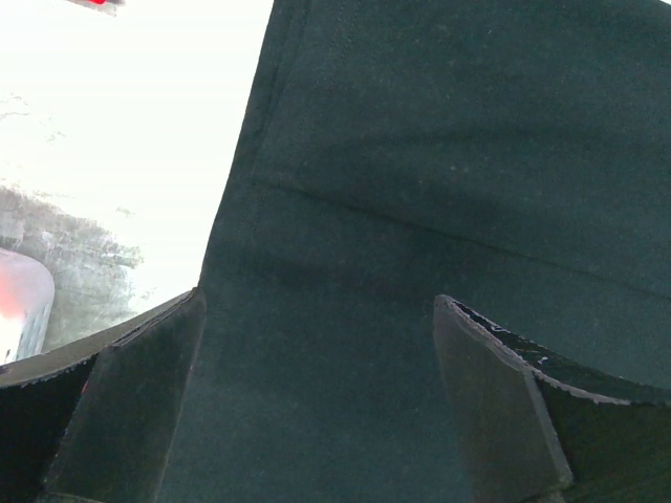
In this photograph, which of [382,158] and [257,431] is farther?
[257,431]

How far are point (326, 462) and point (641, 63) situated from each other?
0.947 feet

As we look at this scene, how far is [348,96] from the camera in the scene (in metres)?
0.21

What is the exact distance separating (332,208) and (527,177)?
0.11 m

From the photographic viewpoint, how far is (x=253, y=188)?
8.53 inches

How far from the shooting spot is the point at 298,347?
0.783 ft

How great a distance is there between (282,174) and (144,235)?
8.1cm

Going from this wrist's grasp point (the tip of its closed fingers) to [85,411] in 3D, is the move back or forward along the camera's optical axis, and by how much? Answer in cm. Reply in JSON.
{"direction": "back", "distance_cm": 7.1}

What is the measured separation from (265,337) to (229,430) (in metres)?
0.07

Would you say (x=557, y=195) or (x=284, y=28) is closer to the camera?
(x=284, y=28)

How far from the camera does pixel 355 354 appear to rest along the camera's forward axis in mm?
242

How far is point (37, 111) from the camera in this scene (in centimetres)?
20.2

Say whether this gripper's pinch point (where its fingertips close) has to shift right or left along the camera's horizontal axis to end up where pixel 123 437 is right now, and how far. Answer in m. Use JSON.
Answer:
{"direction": "left", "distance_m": 0.042}

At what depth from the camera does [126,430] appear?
0.09 meters

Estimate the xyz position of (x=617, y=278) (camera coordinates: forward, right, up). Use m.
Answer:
(0.240, 0.167, -0.014)

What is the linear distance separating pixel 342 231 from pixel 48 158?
156 mm

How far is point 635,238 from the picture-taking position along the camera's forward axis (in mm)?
235

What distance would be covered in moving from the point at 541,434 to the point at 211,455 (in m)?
0.23

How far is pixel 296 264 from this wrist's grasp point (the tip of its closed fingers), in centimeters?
8.1

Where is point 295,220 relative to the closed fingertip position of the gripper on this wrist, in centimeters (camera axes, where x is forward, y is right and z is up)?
(7.3, -1.5, 3.6)

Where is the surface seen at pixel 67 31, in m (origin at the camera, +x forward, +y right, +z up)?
(0.195, -0.128, 0.107)

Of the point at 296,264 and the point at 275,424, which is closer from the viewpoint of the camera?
the point at 296,264

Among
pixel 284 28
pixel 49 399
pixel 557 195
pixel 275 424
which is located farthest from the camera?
pixel 275 424

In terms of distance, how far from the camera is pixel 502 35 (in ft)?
0.67

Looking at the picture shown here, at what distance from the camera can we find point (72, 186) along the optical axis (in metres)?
0.21

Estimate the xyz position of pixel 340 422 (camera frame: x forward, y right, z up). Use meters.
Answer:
(0.252, 0.004, -0.104)

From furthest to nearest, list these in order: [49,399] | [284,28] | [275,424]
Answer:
[275,424] > [284,28] > [49,399]
